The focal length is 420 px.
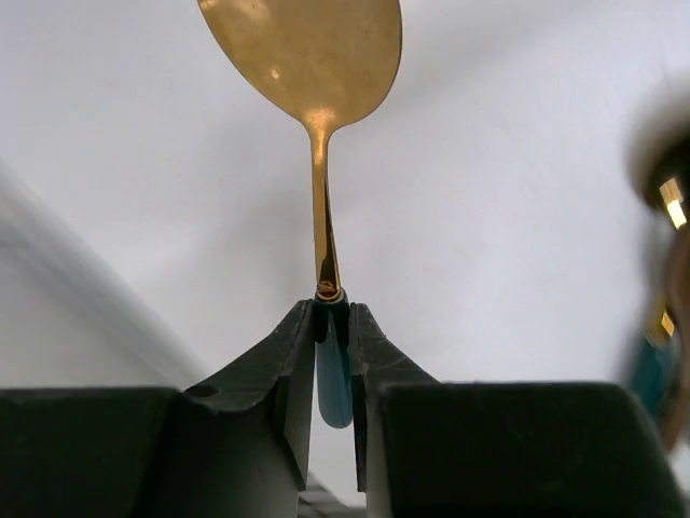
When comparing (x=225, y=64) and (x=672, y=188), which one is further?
(x=225, y=64)

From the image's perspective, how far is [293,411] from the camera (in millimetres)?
85

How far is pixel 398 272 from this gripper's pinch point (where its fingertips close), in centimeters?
7.2

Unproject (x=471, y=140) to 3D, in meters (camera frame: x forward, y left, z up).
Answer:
(0.167, -0.049, 0.049)

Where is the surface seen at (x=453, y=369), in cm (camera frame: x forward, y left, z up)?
(24.1, -6.0, -6.0)

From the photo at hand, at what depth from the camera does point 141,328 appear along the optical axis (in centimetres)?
30.8

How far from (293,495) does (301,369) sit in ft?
0.086

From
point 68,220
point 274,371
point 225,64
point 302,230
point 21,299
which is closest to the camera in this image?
point 274,371

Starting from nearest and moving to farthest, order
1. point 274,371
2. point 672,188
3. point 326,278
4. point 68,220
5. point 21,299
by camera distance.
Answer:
point 274,371, point 326,278, point 672,188, point 68,220, point 21,299

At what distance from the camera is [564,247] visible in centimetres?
18.2

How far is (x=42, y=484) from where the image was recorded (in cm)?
2.9

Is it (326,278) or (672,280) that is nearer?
(326,278)

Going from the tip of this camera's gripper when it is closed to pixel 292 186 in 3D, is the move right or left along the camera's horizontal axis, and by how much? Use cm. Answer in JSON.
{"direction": "left", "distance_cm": 2.1}

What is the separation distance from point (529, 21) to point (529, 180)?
0.058 metres

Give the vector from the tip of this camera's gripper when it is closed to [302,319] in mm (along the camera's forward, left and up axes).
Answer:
(-29, 7, 1)

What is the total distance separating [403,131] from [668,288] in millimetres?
129

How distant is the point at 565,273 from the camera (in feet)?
0.617

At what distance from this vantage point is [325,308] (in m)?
0.132

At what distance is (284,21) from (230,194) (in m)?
0.120

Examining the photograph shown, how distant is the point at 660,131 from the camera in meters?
0.147

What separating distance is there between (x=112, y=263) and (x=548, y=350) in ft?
0.879

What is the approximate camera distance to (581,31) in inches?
5.43

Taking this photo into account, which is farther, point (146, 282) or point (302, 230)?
point (146, 282)

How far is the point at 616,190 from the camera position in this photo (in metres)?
0.163

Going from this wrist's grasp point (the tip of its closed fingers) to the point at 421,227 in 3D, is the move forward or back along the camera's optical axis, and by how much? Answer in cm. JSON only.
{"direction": "forward", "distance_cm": 4.6}

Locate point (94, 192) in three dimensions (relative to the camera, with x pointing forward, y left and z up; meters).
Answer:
(0.243, 0.148, 0.042)

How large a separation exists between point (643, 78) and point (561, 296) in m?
0.095
